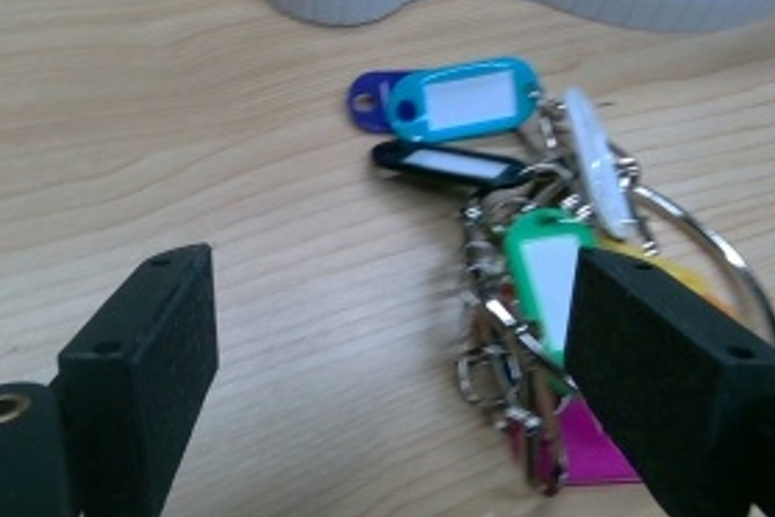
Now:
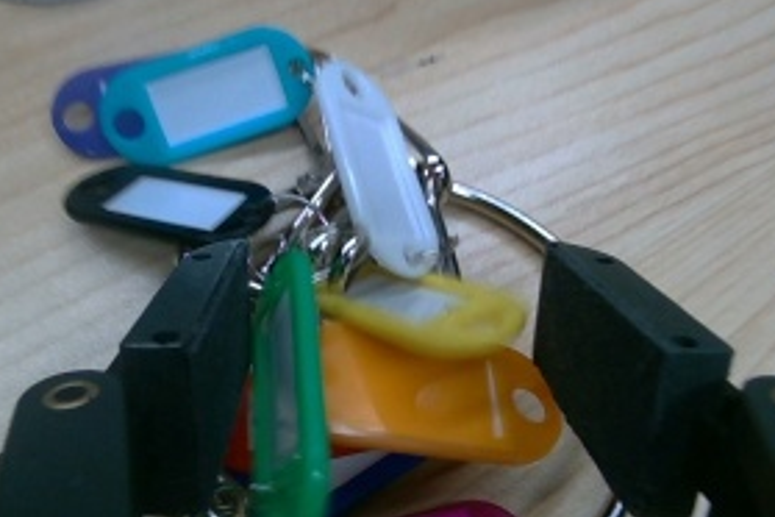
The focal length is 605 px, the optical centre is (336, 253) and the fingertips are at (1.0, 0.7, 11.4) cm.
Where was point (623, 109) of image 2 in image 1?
[750, 156]
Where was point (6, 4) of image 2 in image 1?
[297, 21]
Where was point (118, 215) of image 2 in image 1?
[414, 166]
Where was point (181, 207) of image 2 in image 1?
[463, 166]
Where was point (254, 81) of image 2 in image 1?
[497, 95]
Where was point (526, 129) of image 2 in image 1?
[678, 159]
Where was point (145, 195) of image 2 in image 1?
[426, 157]
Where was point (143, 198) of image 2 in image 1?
[428, 159]
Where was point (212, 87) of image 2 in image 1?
[468, 94]
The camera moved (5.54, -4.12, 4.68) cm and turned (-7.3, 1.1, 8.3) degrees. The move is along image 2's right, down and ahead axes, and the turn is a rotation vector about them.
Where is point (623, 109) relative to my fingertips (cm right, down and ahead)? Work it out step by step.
Same point in image 1: (750, 156)
Lens distortion: small
Without the rotation = (750, 156) rotated by (7.3, -1.1, -8.3) degrees = (723, 17)
Disparity in x = 723 − 623 = 100 px
Pixels from centre = 723 − 336 = 387 px
Depth = (focal length × move right − pixels from centre × move ahead) ÷ disparity = (605 × 5.54 − 387 × 4.68) ÷ 100 = (3351.7 − 1811.16) ÷ 100 = 1540.54 ÷ 100 = 15.4 cm
Right of the camera = (x − centre x) × depth ÷ focal length = (623 − 336) × 15.4 ÷ 605 = 7.3 cm
Down from the camera = (y − centre y) × depth ÷ focal length = (109 − 253) × 15.4 ÷ 605 = -3.7 cm
Offset = (right, down, depth) − fingertips = (7.3, -3.7, 15.4) − (1.0, 0.7, 11.4) = (6.3, -4.4, 4.0) cm
Would closing now pinch that exact spot? no
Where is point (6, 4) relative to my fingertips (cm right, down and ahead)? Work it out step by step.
Same point in image 1: (297, 21)
Lens distortion: small
Without the rotation = (297, 21) rotated by (7.3, -1.1, -8.3) degrees = (242, -63)
Disparity in x = 242 − 6 = 236 px
Pixels from centre = 242 − 336 = -94 px
Depth = (focal length × move right − pixels from centre × move ahead) ÷ disparity = (605 × 5.54 − (-94) × 4.68) ÷ 236 = (3351.7 − (-439.92)) ÷ 236 = 3791.62 ÷ 236 = 16.1 cm
Right of the camera = (x − centre x) × depth ÷ focal length = (6 − 336) × 16.1 ÷ 605 = -8.8 cm
Down from the camera = (y − centre y) × depth ÷ focal length = (4 − 253) × 16.1 ÷ 605 = -6.6 cm
Offset = (right, down, depth) − fingertips = (-8.8, -6.6, 16.1) − (1.0, 0.7, 11.4) = (-9.8, -7.3, 4.7) cm
Would closing now pinch that exact spot? no
